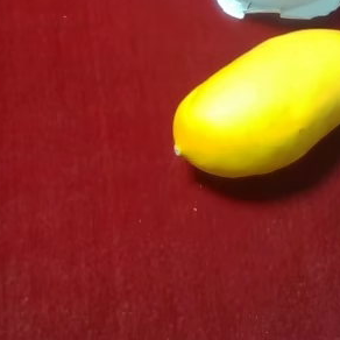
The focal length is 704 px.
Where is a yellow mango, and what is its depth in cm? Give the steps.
Pixel: (279, 100)
Opposite edges: (242, 55), (310, 149)
Apparent size = sqrt((310 - 242)^2 + (149 - 55)^2) = 116 px
Physical size ≈ 5.8 cm
Depth = focal length * physical size / apparent size = 704 * 5.8 / 116 = 35.2 cm
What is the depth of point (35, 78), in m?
0.412
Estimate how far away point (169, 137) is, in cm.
39.1
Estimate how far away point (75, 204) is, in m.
0.371
